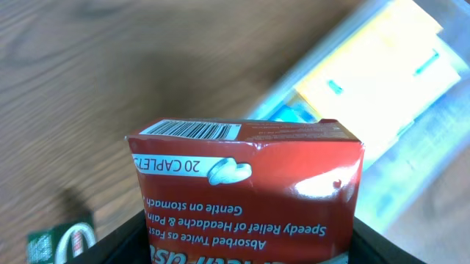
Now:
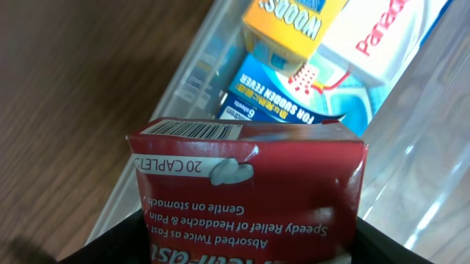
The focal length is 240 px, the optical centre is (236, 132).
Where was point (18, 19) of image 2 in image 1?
[138, 39]
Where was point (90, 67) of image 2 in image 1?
[174, 83]
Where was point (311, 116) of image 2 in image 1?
hidden
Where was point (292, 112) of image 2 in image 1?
hidden
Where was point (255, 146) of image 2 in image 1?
moved
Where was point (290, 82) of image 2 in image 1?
hidden
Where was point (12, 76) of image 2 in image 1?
[118, 73]
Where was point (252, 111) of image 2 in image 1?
hidden
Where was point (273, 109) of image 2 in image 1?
hidden
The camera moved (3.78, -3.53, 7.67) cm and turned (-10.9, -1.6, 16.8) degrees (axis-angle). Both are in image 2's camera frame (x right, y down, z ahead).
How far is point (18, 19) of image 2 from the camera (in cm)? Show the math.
Match in image 1: (138, 39)
Lens distortion: small
Without the rotation = (138, 39) rotated by (10.9, 1.6, -16.8) degrees = (107, 19)
Disparity in x = 107 − 18 = 89 px
Pixels from centre = 107 − 236 = -129 px
Depth = (focal length × move right − pixels from centre × move ahead) ÷ disparity = (240 × 3.78 − (-129) × 7.67) ÷ 89 = (907.2 − (-989.43)) ÷ 89 = 1896.63 ÷ 89 = 21.3 cm
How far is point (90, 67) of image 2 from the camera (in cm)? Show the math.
Match in image 1: (174, 83)
Lens distortion: small
Without the rotation = (174, 83) rotated by (10.9, 1.6, -16.8) degrees = (159, 55)
Disparity in x = 159 − 90 = 69 px
Pixels from centre = 159 − 236 = -77 px
Depth = (focal length × move right − pixels from centre × move ahead) ÷ disparity = (240 × 3.78 − (-77) × 7.67) ÷ 69 = (907.2 − (-590.59)) ÷ 69 = 1497.79 ÷ 69 = 21.7 cm
